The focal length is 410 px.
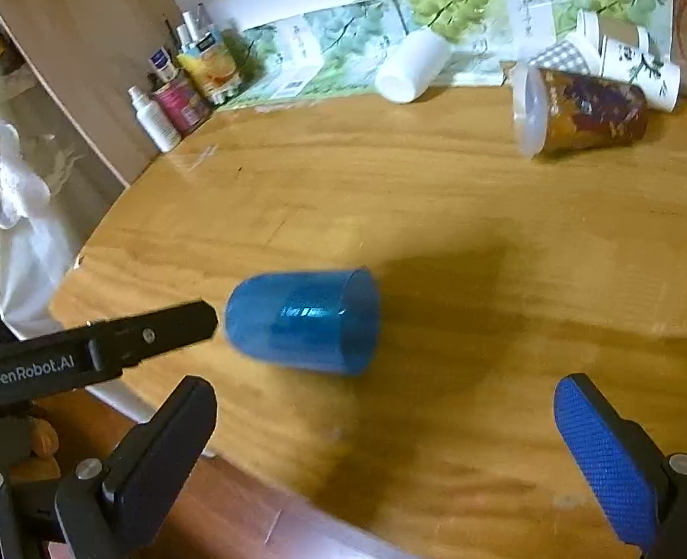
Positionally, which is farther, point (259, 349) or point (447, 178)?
point (447, 178)

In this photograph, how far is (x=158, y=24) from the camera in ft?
1.927

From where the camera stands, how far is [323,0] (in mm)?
506

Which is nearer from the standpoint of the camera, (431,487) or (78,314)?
(431,487)

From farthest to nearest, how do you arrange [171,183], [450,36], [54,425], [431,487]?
[54,425]
[171,183]
[450,36]
[431,487]

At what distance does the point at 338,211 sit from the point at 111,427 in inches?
60.32

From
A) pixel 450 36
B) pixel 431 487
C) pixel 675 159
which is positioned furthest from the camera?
pixel 450 36

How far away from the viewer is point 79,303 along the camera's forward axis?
1.651 ft

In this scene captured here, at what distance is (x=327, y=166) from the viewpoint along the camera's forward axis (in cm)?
43.6

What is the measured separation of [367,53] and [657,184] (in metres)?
0.461

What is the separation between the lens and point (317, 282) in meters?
0.265

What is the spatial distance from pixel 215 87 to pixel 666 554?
0.769 m

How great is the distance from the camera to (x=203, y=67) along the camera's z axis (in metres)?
0.606

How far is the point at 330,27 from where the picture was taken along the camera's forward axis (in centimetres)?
54.4

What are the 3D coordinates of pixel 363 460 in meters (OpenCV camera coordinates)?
(0.011, 0.118, 0.248)

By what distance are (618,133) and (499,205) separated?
0.129 meters

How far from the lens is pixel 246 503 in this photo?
101.7cm

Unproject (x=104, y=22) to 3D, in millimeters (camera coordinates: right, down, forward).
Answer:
(-420, -420, 502)

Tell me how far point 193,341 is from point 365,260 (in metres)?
0.195

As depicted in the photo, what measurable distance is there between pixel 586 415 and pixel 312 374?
0.759ft

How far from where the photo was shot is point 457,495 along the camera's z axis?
0.700 feet

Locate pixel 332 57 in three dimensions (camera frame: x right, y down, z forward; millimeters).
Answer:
(-24, -357, 593)

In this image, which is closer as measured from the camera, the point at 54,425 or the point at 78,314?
the point at 78,314
